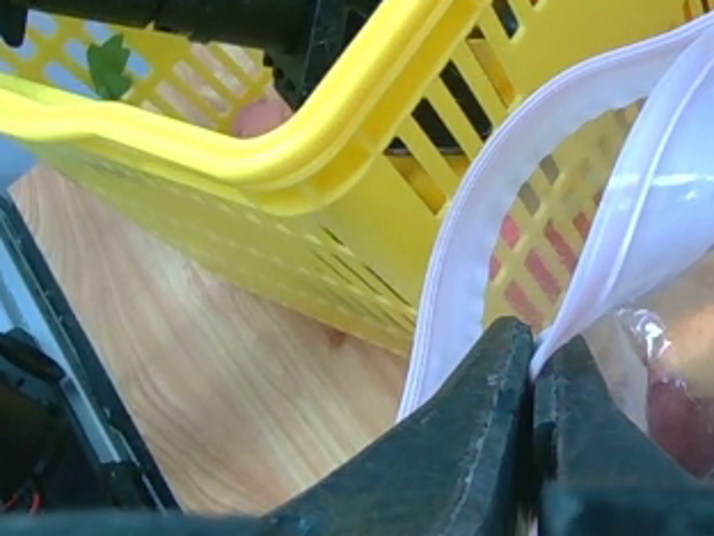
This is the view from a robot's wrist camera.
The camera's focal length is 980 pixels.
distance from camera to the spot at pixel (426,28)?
Close to 26.8 cm.

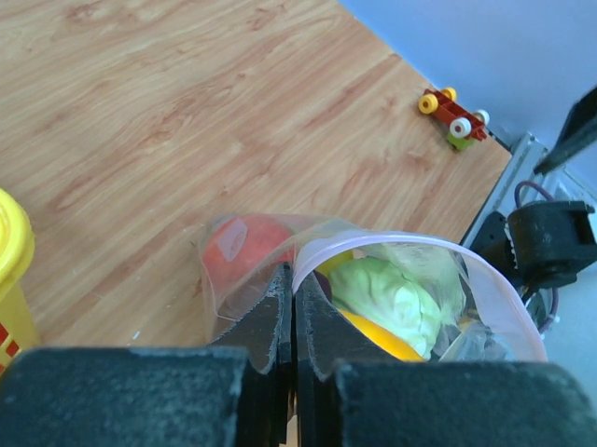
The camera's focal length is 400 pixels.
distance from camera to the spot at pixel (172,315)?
Close to 38.9 cm.

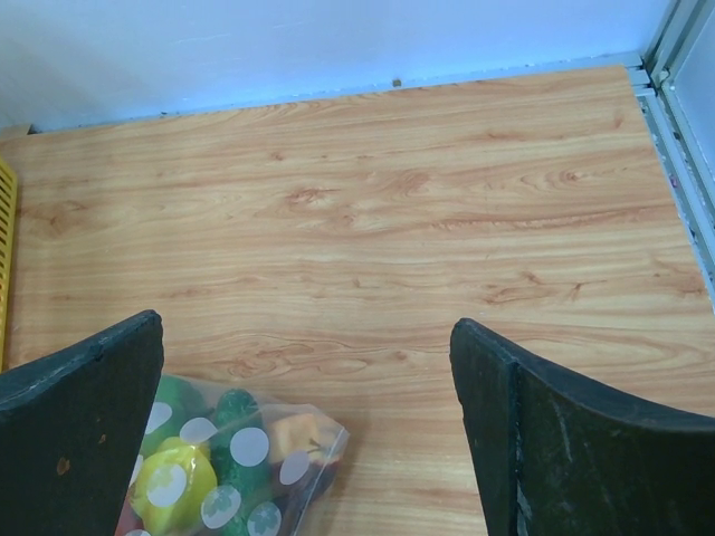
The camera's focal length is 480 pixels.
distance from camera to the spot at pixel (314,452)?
Close to 35.4 cm.

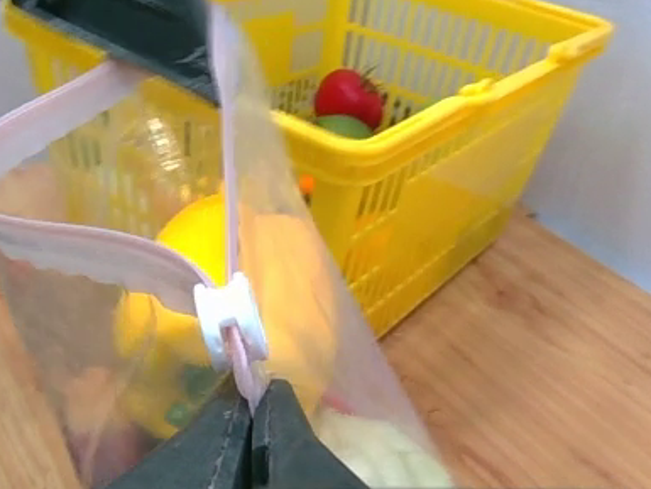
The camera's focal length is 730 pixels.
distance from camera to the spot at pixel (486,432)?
Close to 56.4 cm.

